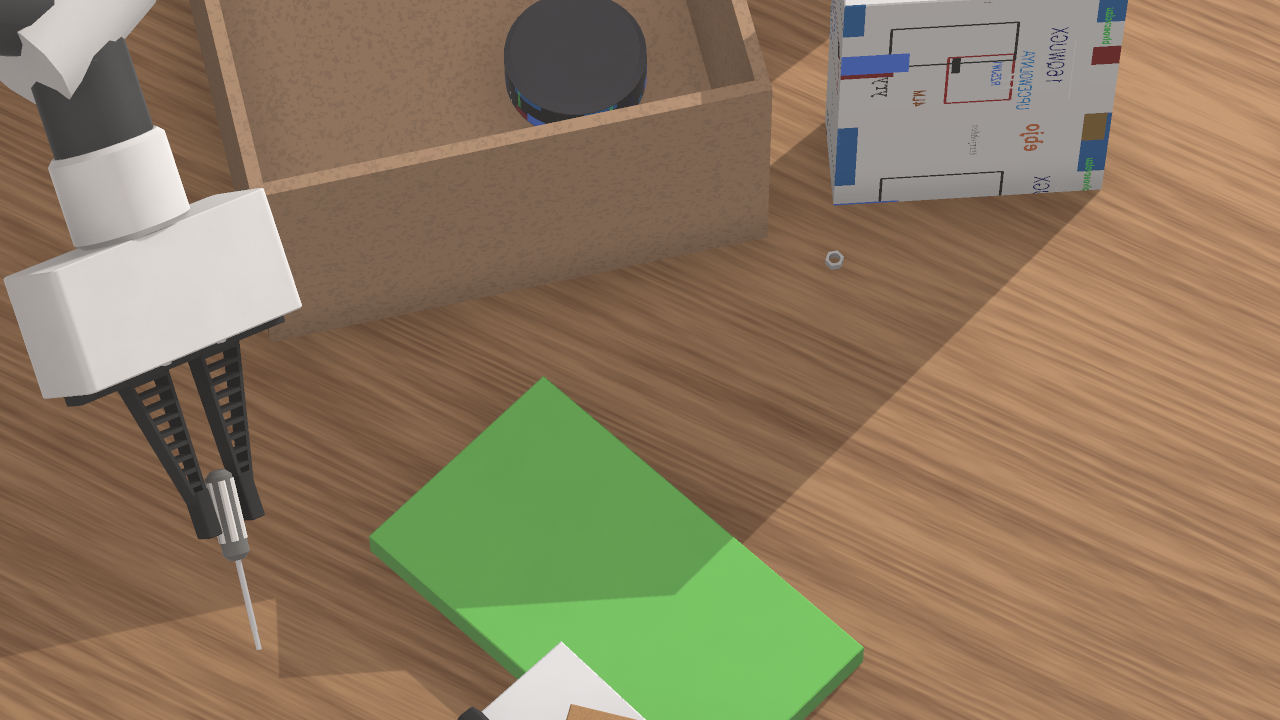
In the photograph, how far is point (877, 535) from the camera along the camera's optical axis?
3213 mm

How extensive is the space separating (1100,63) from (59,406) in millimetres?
635

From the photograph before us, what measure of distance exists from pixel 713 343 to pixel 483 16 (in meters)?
0.26

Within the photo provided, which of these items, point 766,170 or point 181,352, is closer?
point 181,352

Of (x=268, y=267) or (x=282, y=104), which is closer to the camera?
(x=268, y=267)

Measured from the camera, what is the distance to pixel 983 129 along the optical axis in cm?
324.8

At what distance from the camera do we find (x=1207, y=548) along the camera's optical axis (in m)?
3.21

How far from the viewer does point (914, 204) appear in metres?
3.32

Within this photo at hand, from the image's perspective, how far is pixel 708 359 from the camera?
326.7 centimetres

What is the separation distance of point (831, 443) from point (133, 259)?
607 mm

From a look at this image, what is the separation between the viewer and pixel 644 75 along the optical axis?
10.921 ft

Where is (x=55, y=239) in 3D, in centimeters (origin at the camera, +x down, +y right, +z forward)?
(-7.1, -34.6, 330.6)

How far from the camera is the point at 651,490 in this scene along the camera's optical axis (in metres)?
3.20

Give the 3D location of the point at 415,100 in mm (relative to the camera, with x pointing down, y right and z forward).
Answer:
(-155, -134, 3347)

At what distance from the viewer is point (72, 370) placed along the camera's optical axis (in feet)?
9.03

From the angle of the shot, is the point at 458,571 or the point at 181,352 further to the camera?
the point at 458,571

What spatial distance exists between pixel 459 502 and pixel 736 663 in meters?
0.19

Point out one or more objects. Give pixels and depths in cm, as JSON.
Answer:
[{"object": "box", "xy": [609, 573], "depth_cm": 317.9}]
